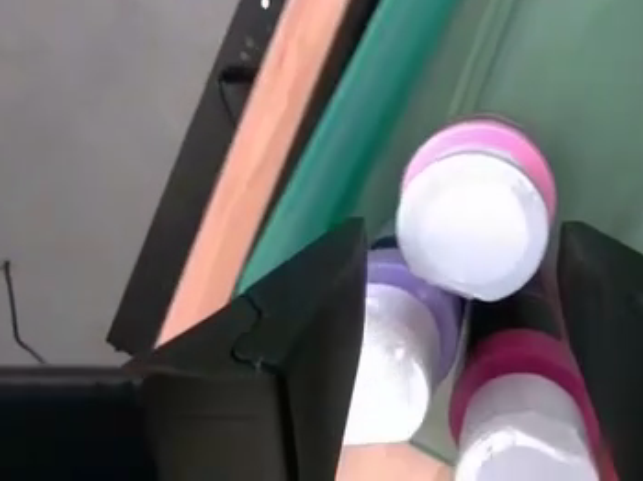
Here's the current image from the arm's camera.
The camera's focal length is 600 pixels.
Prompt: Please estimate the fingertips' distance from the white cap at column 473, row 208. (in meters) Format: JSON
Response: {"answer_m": 0.016}

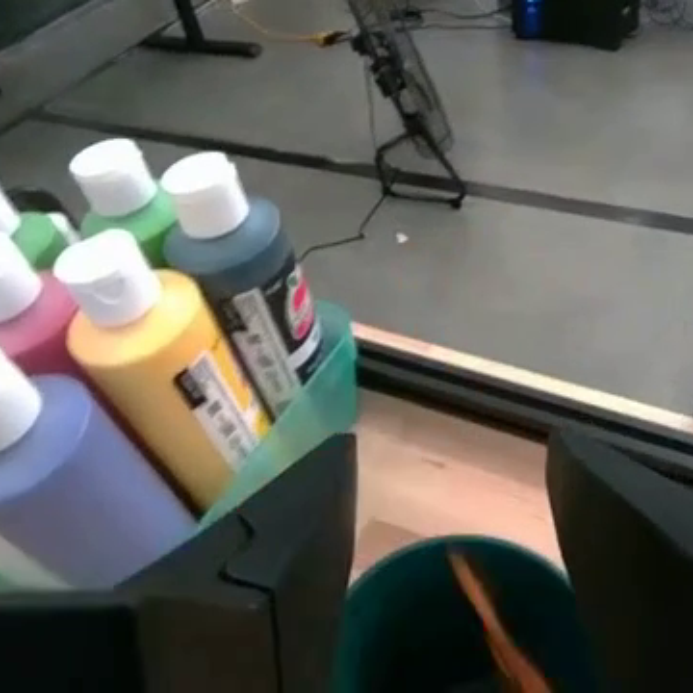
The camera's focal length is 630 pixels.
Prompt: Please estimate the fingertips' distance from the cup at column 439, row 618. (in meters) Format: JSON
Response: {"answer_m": 0.121}

